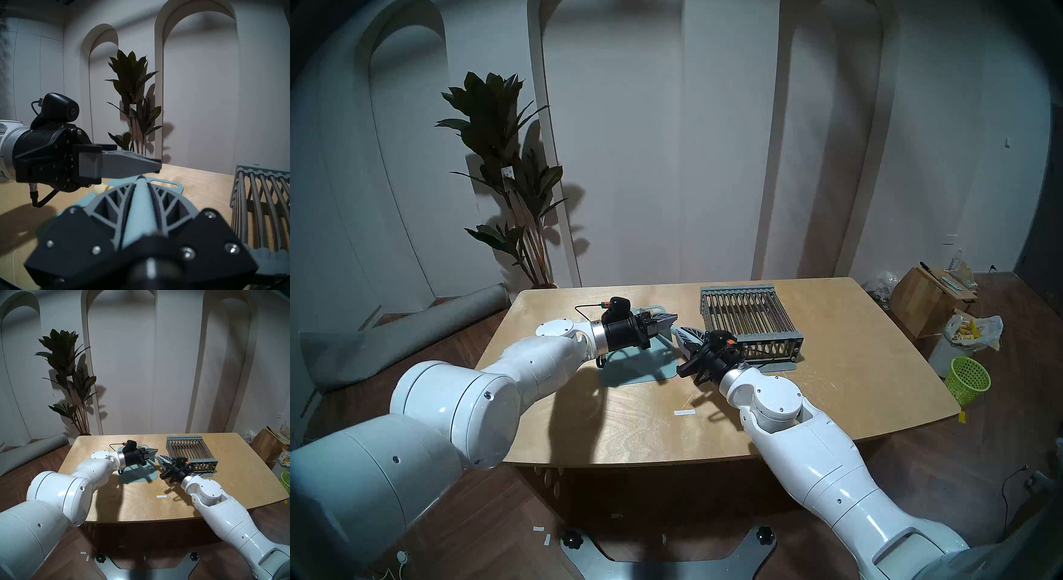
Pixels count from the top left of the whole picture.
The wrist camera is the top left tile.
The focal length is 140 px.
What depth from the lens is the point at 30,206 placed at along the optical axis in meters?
0.262

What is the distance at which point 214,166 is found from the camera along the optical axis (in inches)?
58.56

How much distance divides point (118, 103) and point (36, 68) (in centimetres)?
138.6

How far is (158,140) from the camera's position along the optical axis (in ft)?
5.537

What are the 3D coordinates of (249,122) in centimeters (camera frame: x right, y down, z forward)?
(85.9, -18.3, 109.8)

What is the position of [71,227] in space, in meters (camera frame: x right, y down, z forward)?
(-0.031, 0.035, 0.055)

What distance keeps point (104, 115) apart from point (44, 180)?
2170mm

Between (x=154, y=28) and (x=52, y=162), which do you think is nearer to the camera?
(x=52, y=162)

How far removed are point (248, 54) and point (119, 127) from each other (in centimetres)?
169.3

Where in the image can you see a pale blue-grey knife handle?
(139, 212)

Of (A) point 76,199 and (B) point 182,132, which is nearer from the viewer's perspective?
(A) point 76,199

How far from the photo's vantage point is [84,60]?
81.73 inches

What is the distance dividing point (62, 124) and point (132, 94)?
137.5 cm

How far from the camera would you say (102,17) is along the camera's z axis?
1641 millimetres

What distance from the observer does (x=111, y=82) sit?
6.496 ft

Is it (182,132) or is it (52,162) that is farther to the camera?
(182,132)

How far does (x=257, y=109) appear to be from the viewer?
1.046 metres

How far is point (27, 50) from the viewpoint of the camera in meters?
1.649
